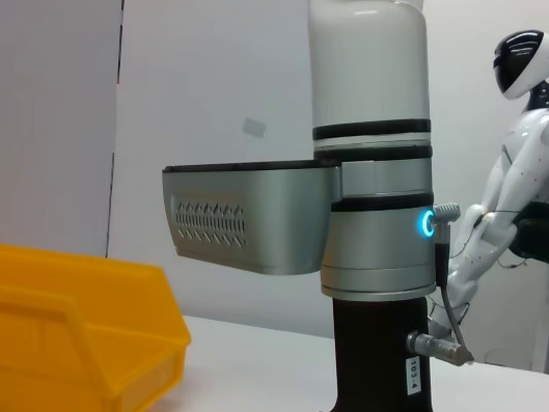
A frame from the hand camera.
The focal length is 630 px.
Which has the larger depth value, the spot at pixel [10, 301] or the spot at pixel [101, 153]? Answer: spot at pixel [101, 153]
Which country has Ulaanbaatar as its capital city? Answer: Mongolia
Depth of the spot at pixel [481, 369] from the viewer, in centimetres? Leave out the unit. Answer: 74.9
Going by depth from the camera, is the spot at pixel [454, 135] the nearer one relative to the yellow bin at pixel [53, 340]? Answer: No
Find the depth of the spot at pixel [115, 117]. Answer in centimetres. Leave out the unit. Answer: 89.4
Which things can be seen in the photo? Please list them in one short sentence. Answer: The photo shows an orange-yellow container, a silver, white and black cylindrical device with a blue light, a cable, and part of a white and black robot.
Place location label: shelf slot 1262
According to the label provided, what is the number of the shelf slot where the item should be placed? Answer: Shelf slot 1262
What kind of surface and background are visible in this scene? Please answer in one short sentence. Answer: The scene shows a plain white surface in front of pale grey-white walls or panels.
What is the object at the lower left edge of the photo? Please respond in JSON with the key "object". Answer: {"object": "yellow plastic bin"}
